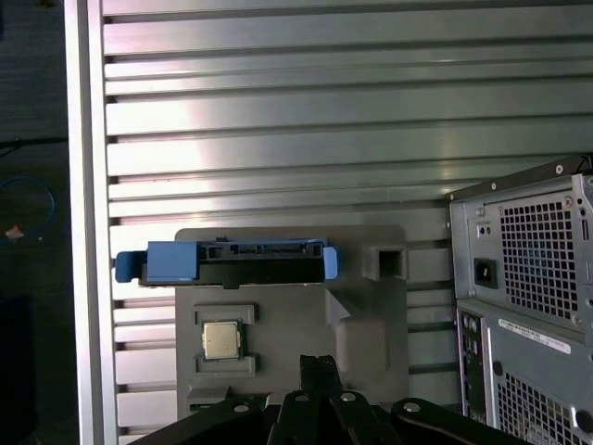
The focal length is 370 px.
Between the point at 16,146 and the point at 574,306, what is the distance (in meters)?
1.298

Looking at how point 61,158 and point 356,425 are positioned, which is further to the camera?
point 61,158

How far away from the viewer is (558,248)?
0.228m

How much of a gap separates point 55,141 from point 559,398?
4.523ft

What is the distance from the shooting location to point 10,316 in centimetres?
113.7

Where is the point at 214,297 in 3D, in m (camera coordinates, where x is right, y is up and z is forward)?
(-0.076, -0.066, 0.341)

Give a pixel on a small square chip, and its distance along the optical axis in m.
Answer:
[220,340], 0.327 m

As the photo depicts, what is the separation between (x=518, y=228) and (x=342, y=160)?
0.162 metres

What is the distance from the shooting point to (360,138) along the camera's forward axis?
35.7 centimetres

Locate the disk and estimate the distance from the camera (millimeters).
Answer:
(231,263), 196 millimeters

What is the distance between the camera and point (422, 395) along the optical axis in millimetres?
349

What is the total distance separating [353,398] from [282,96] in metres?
0.306

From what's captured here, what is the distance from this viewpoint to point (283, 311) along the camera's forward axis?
1.121ft

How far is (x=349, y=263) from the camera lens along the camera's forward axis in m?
0.347

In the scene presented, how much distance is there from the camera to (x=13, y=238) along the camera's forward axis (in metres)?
1.155

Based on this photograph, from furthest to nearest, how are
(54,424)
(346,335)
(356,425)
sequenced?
(54,424)
(346,335)
(356,425)

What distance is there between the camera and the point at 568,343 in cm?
20.5

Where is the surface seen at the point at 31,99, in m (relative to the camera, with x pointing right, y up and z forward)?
(-0.867, 0.415, 1.186)

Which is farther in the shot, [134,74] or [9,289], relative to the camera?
[9,289]
